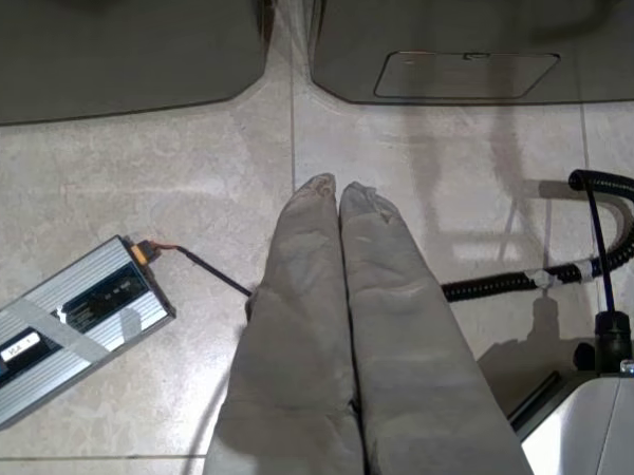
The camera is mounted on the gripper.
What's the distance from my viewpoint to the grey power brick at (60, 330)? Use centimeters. 68.2 centimeters
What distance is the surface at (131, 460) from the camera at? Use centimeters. 70.9 centimeters
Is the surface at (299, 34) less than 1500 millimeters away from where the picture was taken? yes
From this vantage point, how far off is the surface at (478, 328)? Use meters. 0.763 meters
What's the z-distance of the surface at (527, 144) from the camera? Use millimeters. 803 millimeters
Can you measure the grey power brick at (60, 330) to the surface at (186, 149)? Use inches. 9.4 inches
